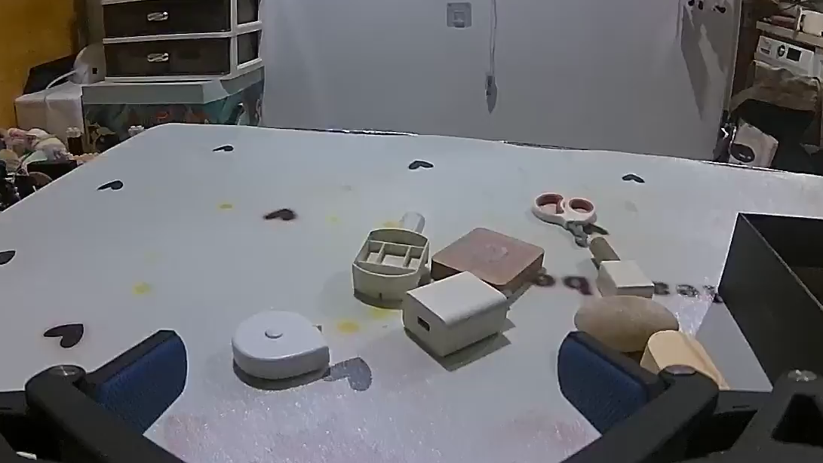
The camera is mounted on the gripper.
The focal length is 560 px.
In the real world, the longest dimension of the white charger cube at column 455, row 313 is about 6.5 cm.
